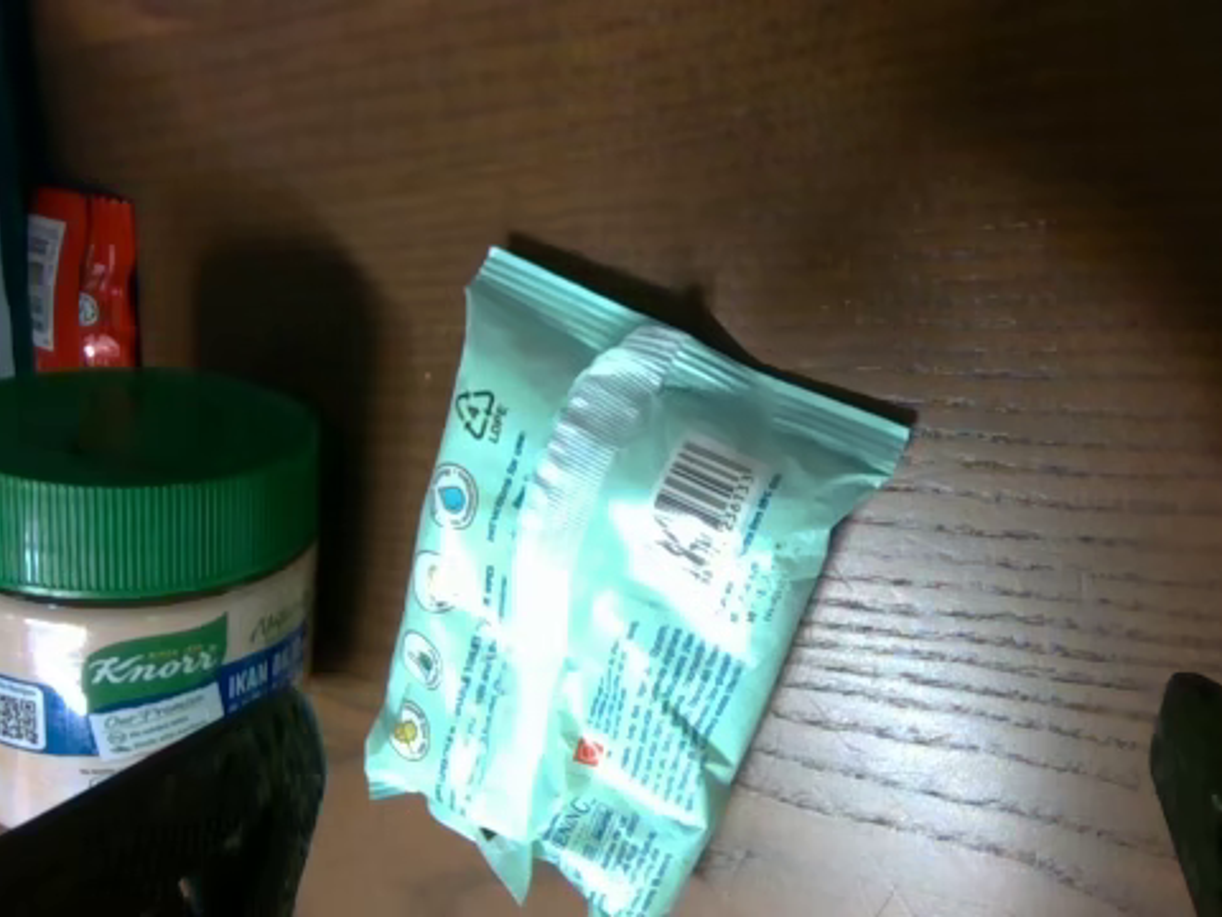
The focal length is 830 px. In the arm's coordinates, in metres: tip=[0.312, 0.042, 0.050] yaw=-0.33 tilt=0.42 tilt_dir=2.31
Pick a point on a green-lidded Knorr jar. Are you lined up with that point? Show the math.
Green-lidded Knorr jar: at (123, 480)
Where the gripper would land: (851, 571)
Error right in the image ≈ -0.120 m
Error up in the image ≈ 0.017 m
Image right, in the arm's axes = (cos(yaw), sin(yaw)) = (cos(-0.33), sin(-0.33)) = (0.946, -0.324)
Image up, in the arm's axes = (-sin(yaw), cos(yaw)) = (0.324, 0.946)
Move = error right * image right + error up * image up = -0.120 * (0.946, -0.324) + 0.017 * (0.324, 0.946) = (-0.108, 0.055) m
New position = tip + move = (0.312, 0.042) + (-0.108, 0.055) = (0.204, 0.097) m
Length of the move = sqrt((-0.108)^2 + 0.055^2) = 0.121 m
Lined up (within 0.02 m)? 0.121 >= 0.02, so no
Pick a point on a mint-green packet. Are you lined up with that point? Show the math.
Mint-green packet: at (665, 475)
Where the gripper would land: (851, 571)
Error right in the image ≈ -0.029 m
Error up in the image ≈ 0.020 m
Image right, in the arm's axes = (cos(yaw), sin(yaw)) = (cos(-0.33), sin(-0.33)) = (0.946, -0.324)
Image up, in the arm's axes = (-sin(yaw), cos(yaw)) = (0.324, 0.946)
Move = error right * image right + error up * image up = -0.029 * (0.946, -0.324) + 0.020 * (0.324, 0.946) = (-0.021, 0.028) m
New position = tip + move = (0.312, 0.042) + (-0.021, 0.028) = (0.291, 0.070) m
Length of the move = sqrt((-0.021)^2 + 0.028^2) = 0.035 m
Lined up (within 0.02 m)? 0.035 >= 0.02, so no
